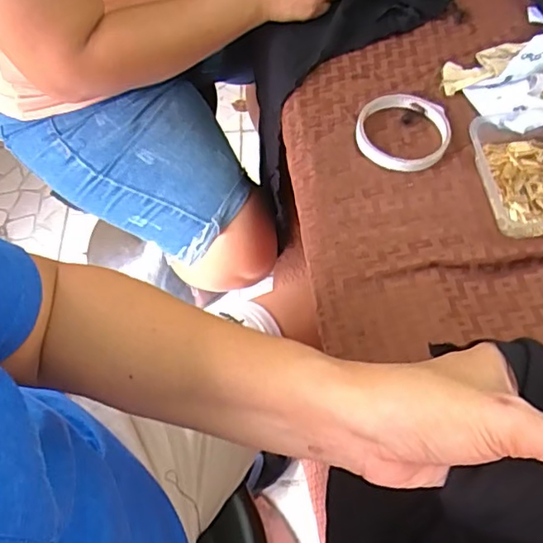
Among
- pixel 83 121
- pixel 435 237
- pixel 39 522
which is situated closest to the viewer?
pixel 39 522

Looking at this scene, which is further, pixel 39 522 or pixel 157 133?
pixel 157 133

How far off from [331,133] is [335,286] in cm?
16.2

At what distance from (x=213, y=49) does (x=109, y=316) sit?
38.2 cm

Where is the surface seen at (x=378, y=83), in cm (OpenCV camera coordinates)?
(10.6, -19.1, 56.4)

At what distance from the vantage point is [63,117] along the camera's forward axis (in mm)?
701

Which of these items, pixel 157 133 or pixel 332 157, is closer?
pixel 332 157

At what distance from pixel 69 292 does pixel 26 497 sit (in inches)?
4.83

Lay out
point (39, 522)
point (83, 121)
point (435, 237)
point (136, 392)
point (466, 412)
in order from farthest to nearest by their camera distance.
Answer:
1. point (83, 121)
2. point (435, 237)
3. point (136, 392)
4. point (39, 522)
5. point (466, 412)

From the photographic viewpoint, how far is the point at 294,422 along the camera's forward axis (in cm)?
27.3

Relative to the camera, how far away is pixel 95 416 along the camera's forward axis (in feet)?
1.56

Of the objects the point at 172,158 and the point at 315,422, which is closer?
the point at 315,422

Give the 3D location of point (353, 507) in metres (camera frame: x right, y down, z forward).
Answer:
(0.056, 0.166, 0.402)

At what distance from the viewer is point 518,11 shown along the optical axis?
0.61 metres

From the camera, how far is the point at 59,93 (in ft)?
1.83

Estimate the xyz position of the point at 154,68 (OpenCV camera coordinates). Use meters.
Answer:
(-0.124, -0.215, 0.578)

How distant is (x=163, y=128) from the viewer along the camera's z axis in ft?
2.31

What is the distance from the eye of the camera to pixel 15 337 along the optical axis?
0.31 metres

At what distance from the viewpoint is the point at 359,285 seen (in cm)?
46.0

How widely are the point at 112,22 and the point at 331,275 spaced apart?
327 mm

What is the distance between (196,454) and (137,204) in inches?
13.12

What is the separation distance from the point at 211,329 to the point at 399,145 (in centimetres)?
31.0

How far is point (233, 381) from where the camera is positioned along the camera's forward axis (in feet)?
0.93
